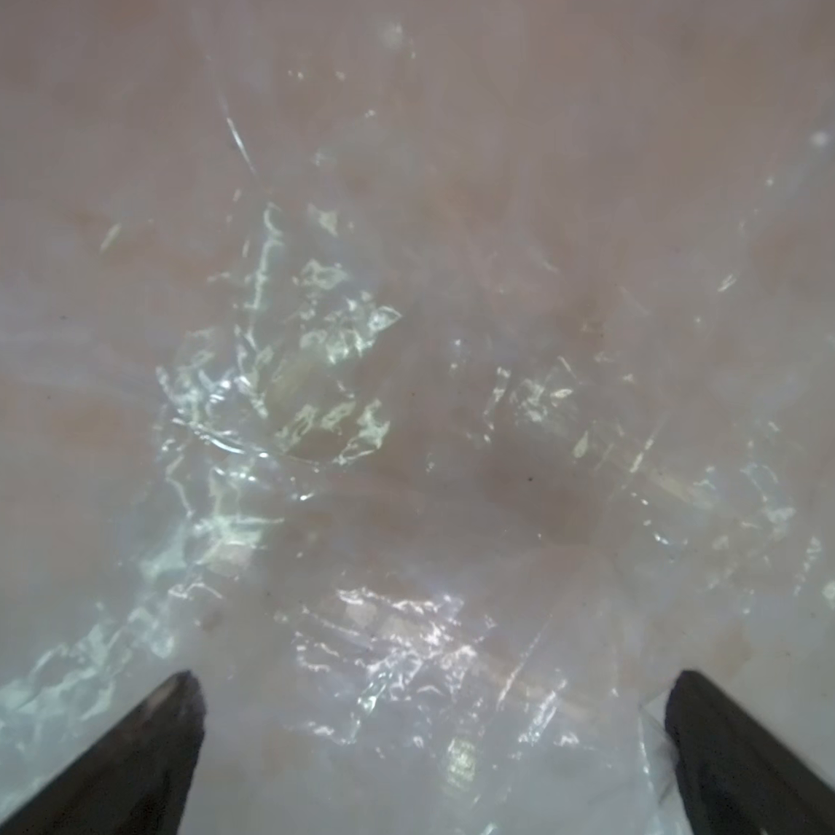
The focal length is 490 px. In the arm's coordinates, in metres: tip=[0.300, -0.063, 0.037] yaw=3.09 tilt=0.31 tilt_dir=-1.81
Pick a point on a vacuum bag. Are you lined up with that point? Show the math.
Vacuum bag: at (430, 369)
Spot straight below the gripper: (437, 622)
Offset right in the picture ≈ -0.002 m
Offset up in the picture ≈ 0.058 m
Picture right, in the arm's axes = (cos(yaw), sin(yaw)) = (cos(3.09), sin(3.09)) = (-0.999, 0.052)
Picture up, in the arm's axes = (-sin(yaw), cos(yaw)) = (-0.052, -0.999)
Move = offset right × picture right + offset up × picture up = -0.002 × (-0.999, 0.052) + 0.058 × (-0.052, -0.999) = (-0.001, -0.058) m
Goal = tip + move = (0.300, -0.063) + (-0.001, -0.058) = (0.299, -0.121) m
Distance to move = √((-0.001)² + (-0.058)²) = 0.058 m
Lined up (within 0.02 m)? 0.058 ≥ 0.02, so no
